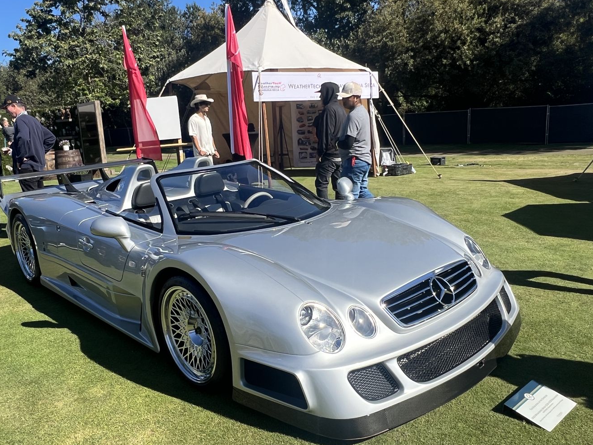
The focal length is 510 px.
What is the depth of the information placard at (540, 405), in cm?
260.2
